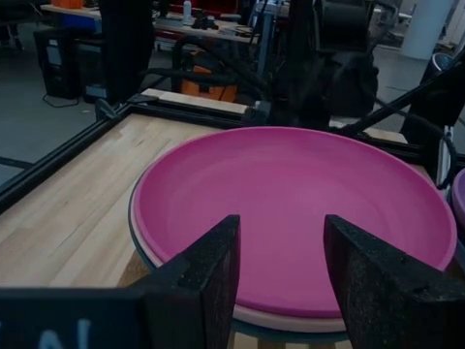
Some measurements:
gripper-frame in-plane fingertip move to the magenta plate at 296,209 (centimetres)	right 1.8, then down 4.7
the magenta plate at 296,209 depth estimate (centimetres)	23.3
